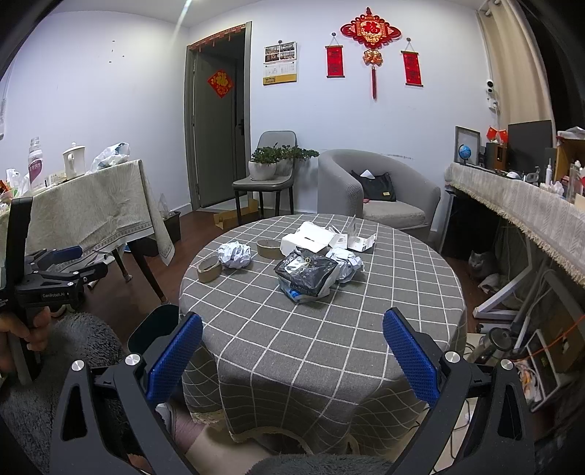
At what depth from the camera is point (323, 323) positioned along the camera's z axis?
255 mm

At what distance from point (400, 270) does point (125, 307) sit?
4.239 feet

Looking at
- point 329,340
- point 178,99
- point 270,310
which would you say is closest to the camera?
point 329,340

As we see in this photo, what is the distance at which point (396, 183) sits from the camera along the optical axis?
1412 mm

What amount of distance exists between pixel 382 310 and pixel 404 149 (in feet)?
5.441

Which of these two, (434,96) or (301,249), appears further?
(434,96)

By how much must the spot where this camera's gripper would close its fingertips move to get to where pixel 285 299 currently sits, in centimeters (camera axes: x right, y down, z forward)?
(-0.9, 3.5, 16.6)

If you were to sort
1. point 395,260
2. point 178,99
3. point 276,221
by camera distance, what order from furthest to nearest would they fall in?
point 178,99 → point 276,221 → point 395,260

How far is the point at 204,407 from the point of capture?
1.139 feet

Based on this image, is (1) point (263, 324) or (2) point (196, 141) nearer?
(1) point (263, 324)

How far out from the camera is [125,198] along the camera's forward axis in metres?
0.618

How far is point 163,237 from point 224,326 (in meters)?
0.690

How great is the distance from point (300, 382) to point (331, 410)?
4.8 centimetres

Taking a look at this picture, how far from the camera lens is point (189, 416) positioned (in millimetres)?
505

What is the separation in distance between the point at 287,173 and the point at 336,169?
2.243 feet

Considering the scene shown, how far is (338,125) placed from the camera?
5.221 ft

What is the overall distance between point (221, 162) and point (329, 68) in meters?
1.789

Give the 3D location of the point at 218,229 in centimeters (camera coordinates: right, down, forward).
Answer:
(-66.7, -15.2, 195.4)

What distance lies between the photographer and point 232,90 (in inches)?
92.22

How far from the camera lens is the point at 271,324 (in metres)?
0.254

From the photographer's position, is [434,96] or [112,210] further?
[434,96]

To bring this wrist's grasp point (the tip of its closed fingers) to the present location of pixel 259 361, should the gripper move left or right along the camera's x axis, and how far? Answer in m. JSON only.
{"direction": "left", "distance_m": 0.034}

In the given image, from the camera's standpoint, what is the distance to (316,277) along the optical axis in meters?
0.280

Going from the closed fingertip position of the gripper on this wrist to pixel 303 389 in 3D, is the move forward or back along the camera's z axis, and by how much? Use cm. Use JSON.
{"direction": "forward", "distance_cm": 5.1}

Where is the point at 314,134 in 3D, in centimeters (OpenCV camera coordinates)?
(19.0, -92.5, 169.0)

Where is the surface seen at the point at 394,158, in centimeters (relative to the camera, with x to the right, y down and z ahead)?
(80.5, -69.1, 154.3)

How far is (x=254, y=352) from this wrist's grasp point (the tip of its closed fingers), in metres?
0.120
